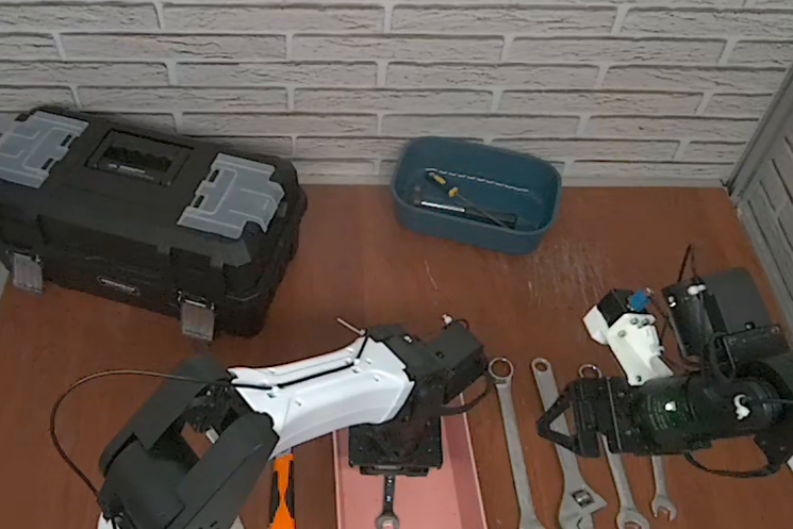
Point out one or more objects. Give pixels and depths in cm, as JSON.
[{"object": "black plastic toolbox", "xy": [238, 219], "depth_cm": 93.8}, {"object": "screwdriver in teal bin", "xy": [438, 193], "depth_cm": 120.8}, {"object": "teal plastic bin", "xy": [488, 194], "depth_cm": 121.4}]
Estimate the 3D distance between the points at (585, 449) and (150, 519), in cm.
36.4
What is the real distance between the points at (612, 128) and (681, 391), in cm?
66.2
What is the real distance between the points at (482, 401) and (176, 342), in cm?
42.5
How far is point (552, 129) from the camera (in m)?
1.194
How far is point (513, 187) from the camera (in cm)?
122.2
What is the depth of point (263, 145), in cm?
122.0
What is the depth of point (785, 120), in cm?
113.2
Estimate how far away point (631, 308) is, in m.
0.698
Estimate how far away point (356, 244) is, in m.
1.154
